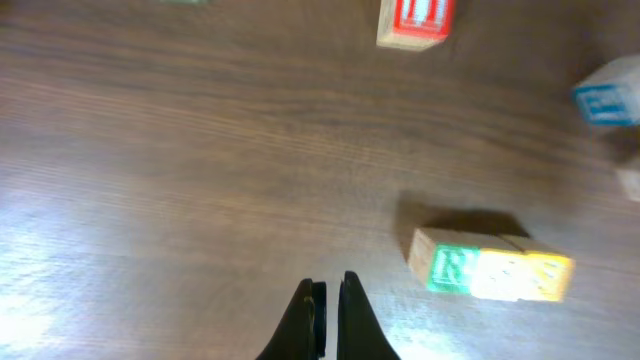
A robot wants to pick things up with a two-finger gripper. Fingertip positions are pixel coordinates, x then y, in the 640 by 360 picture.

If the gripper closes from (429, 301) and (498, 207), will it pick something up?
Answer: Yes

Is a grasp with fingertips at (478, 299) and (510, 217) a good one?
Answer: Yes

